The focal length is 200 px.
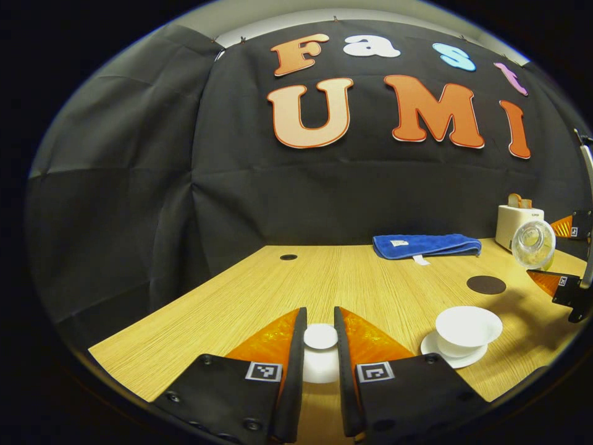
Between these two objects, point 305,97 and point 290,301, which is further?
point 305,97

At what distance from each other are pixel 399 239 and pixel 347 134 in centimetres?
44.3

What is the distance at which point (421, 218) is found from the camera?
22.78 inches

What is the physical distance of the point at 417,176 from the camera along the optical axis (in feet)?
1.78

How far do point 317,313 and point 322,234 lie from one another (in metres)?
0.44

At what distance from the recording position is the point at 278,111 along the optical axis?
61.0cm

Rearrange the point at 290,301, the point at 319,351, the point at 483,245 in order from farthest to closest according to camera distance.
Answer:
1. the point at 483,245
2. the point at 290,301
3. the point at 319,351

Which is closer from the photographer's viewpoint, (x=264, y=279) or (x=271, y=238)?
(x=264, y=279)

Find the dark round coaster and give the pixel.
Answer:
(486, 285)

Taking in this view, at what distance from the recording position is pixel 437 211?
1.802ft

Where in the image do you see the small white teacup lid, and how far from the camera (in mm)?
(320, 337), 99 mm

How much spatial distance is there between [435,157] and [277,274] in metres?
0.64

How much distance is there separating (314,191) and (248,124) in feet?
1.26

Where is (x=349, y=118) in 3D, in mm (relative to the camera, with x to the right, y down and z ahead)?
(166, -397, 562)

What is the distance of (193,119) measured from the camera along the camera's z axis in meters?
0.61

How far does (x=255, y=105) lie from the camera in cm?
61.8

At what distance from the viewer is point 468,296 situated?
0.803ft

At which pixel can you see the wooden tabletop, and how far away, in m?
(231, 296), 0.366 m

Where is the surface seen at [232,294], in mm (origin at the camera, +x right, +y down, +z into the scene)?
(-139, 171, 379)

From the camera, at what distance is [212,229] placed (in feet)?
2.42
